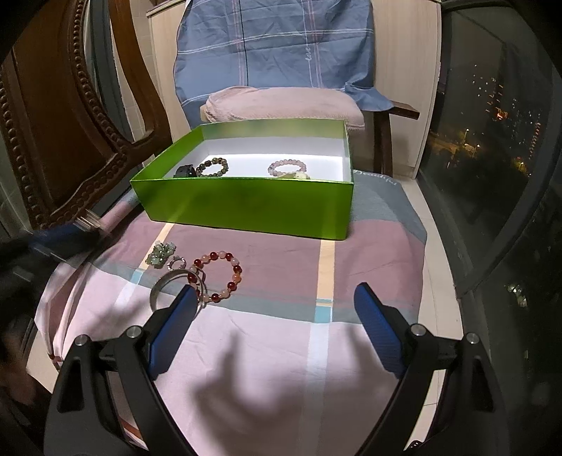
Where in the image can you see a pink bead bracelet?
(286, 167)

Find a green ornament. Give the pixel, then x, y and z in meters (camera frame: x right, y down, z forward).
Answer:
(159, 254), at (-0.138, 0.031, 0.226)

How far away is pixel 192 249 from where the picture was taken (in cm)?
23.5

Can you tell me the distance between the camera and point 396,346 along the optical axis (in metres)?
0.064

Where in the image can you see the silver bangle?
(168, 284)

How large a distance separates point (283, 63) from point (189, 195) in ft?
2.921

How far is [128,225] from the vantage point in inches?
10.77

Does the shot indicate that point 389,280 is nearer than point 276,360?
No

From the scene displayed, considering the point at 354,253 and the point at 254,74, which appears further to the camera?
the point at 254,74

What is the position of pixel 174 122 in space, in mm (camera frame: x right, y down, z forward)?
(-662, -684, 1158)

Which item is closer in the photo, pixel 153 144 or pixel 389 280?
pixel 389 280

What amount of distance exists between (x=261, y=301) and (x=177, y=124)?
137.4cm

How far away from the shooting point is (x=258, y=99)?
17.77 inches

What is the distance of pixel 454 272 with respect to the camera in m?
0.619

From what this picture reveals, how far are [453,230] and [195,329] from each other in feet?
3.195

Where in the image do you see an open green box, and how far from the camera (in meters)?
[246,206], 0.218 meters

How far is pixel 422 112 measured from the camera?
0.784m

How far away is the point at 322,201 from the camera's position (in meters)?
0.192

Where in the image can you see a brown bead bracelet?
[212,167]

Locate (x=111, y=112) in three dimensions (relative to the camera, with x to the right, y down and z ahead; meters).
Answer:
(-0.924, -0.646, 0.801)

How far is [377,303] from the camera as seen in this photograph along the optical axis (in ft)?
0.297

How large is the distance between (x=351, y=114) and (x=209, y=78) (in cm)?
77.8
